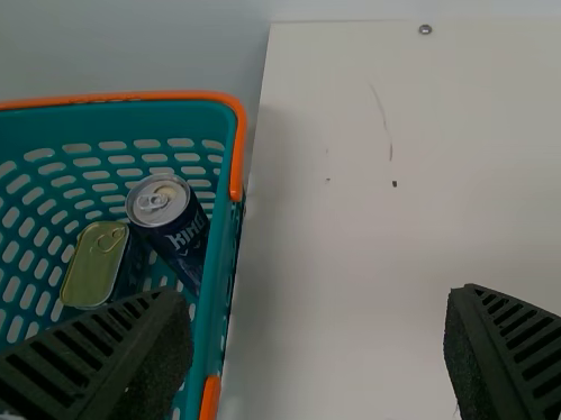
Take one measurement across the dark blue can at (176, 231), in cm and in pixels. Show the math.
Physical size ≈ 5.3 cm
Endpoints: (155, 249), (203, 210)
Apparent size = √((203 − 155)² + (249 − 210)²) = 62 px
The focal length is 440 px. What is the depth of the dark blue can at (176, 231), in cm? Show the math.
Distance = focal length × physical size ÷ apparent size = 440 × 5.3 ÷ 62 = 37.6 cm
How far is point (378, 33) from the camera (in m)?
0.472
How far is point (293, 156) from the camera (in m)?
0.400
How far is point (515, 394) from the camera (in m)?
0.081
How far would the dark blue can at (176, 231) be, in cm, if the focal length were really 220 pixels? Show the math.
Distance = focal length × physical size ÷ apparent size = 220 × 5.3 ÷ 62 = 18.8 cm
